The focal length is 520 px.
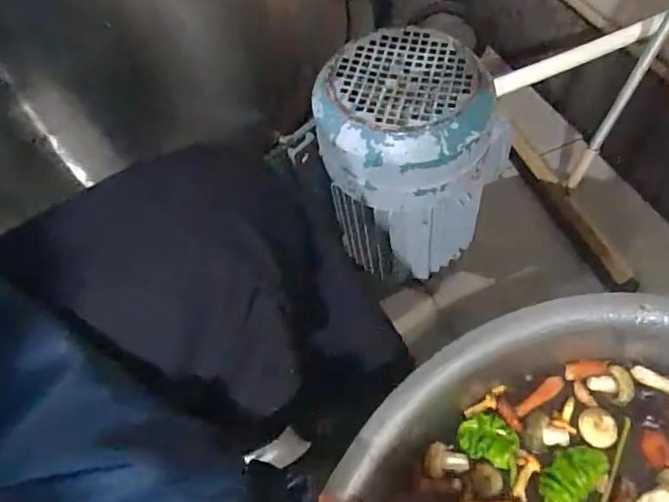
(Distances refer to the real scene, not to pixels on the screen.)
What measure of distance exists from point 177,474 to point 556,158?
85.7 cm

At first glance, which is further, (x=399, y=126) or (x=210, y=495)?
(x=399, y=126)

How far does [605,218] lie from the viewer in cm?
89.1

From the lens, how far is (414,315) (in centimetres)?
80.7

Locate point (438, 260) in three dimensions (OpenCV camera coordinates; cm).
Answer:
(12.1, 0.9, 58.3)

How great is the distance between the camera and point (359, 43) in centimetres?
46.1

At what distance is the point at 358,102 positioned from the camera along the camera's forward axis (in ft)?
1.434

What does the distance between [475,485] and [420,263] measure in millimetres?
231

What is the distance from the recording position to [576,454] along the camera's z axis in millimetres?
426

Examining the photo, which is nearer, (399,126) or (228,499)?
(228,499)

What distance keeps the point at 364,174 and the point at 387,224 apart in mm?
82

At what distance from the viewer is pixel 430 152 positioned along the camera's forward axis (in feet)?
1.348

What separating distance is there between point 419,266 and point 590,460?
0.831ft

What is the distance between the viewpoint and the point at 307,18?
57.2 cm

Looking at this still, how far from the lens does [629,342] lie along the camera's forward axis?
45.9 cm

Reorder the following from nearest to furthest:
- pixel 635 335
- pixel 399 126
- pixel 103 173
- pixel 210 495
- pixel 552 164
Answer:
pixel 210 495
pixel 399 126
pixel 635 335
pixel 103 173
pixel 552 164

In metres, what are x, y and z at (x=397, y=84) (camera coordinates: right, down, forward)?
(0.057, -0.149, 0.441)

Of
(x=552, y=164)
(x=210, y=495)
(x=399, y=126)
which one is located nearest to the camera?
(x=210, y=495)

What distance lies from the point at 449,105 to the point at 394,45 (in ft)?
0.296

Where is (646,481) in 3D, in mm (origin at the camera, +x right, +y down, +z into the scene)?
(256, 187, 413)

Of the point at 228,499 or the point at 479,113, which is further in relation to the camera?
the point at 479,113

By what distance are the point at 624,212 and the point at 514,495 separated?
64.1 centimetres

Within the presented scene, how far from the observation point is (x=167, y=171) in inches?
21.11
